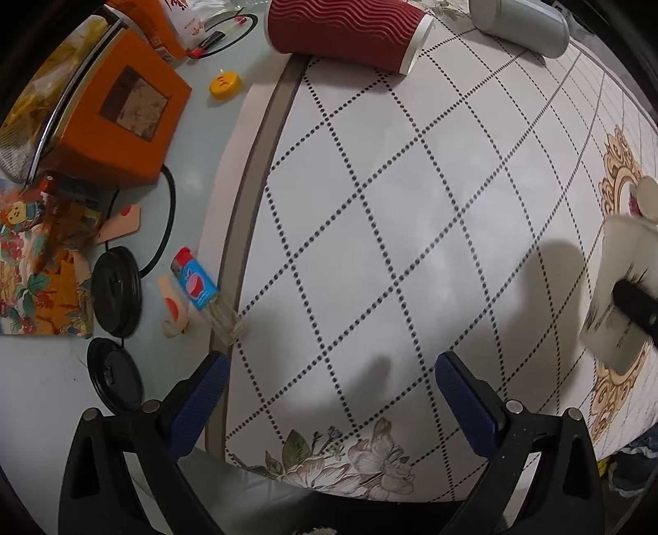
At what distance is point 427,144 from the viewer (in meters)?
0.152

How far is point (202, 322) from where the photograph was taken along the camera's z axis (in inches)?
6.87

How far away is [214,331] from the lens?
167 millimetres

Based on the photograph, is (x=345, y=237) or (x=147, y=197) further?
(x=147, y=197)

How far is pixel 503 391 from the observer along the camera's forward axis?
0.144 m

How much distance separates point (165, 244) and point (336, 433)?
8.16 inches

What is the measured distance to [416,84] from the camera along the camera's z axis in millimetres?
151

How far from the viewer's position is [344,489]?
0.518 ft

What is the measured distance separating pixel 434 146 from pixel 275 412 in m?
0.224

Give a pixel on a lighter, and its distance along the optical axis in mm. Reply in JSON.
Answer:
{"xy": [195, 279], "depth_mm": 166}

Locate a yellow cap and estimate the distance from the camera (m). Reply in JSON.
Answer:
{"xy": [224, 84], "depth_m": 0.165}

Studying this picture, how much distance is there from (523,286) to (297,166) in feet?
0.601

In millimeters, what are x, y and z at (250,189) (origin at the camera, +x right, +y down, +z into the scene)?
(-58, -64, 168)

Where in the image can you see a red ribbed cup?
(349,33)

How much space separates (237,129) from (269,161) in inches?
1.89

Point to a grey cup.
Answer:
(522, 20)

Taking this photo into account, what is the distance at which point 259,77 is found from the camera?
0.168 metres

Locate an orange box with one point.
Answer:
(119, 107)

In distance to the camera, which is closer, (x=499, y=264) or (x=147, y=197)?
(x=499, y=264)

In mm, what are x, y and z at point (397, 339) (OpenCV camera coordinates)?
(43, 38, 155)

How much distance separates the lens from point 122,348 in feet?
0.607
